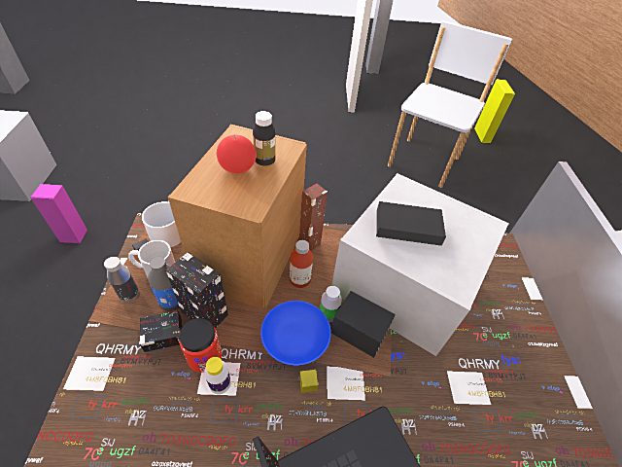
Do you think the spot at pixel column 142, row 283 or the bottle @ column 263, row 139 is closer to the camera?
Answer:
the bottle @ column 263, row 139
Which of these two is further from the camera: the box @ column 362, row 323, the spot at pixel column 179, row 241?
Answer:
the spot at pixel column 179, row 241
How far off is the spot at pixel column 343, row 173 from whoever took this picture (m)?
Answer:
approx. 2.605 metres
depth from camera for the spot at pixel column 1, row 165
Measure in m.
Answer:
approx. 2.044 metres
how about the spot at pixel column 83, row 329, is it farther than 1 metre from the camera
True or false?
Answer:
true
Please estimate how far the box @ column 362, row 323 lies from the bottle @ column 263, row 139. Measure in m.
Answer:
approx. 0.422 metres
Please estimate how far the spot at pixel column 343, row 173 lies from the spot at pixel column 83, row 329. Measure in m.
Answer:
approx. 1.759 metres
